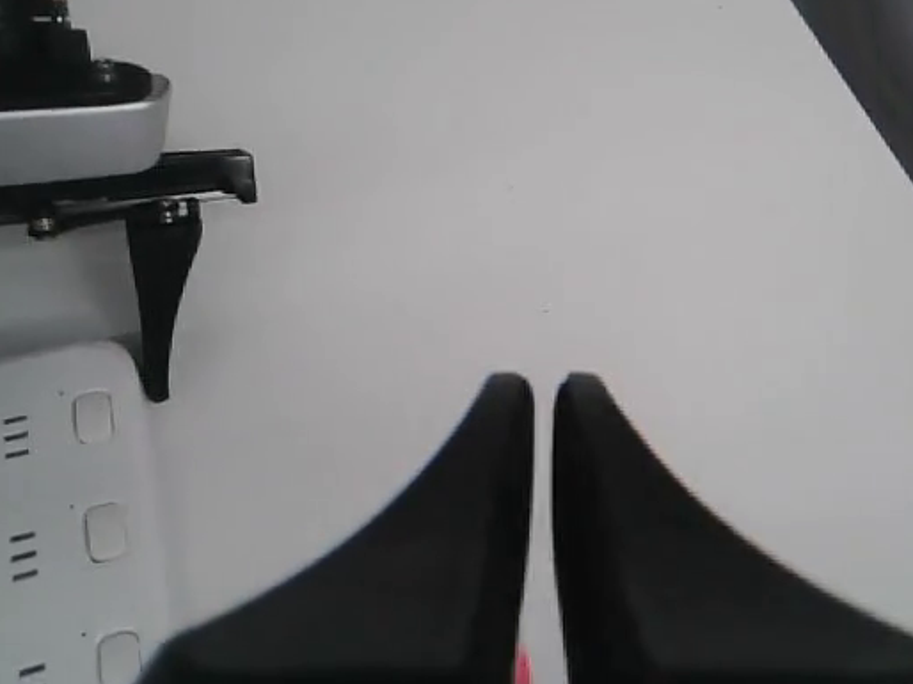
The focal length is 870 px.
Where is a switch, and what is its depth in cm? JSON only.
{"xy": [105, 530], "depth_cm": 29.6}
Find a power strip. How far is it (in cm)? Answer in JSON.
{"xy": [66, 583], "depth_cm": 28.6}
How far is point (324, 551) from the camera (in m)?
0.333
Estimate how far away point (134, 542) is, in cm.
29.7
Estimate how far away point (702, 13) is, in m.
0.523
